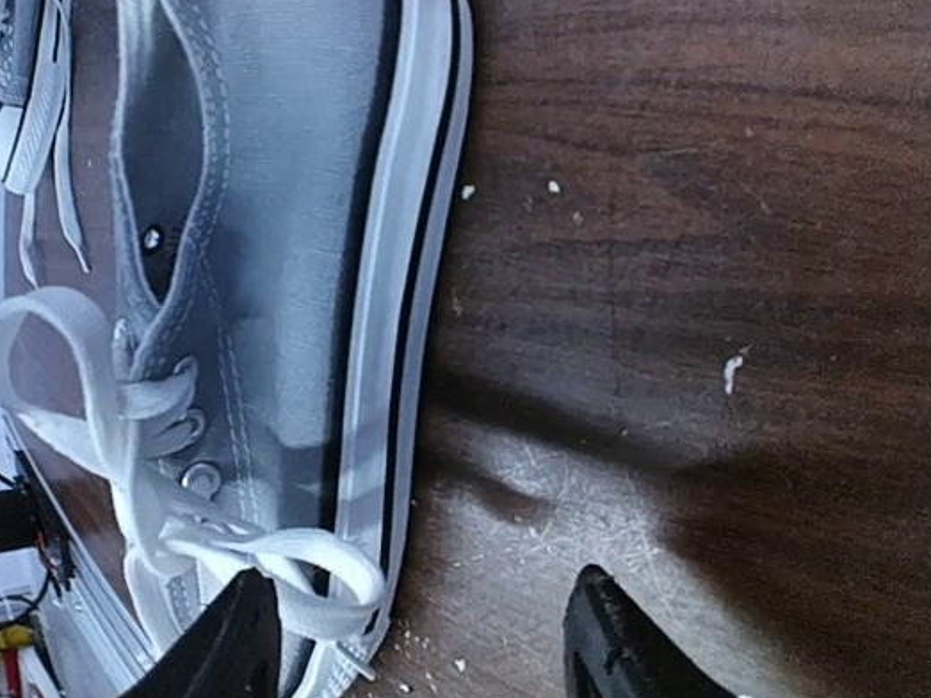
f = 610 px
How far left/right, up/down and in/out from the fingertips is the shoe at (x=296, y=29)?
Answer:
2.4 cm to the left, 8.7 cm up and 5.6 cm forward
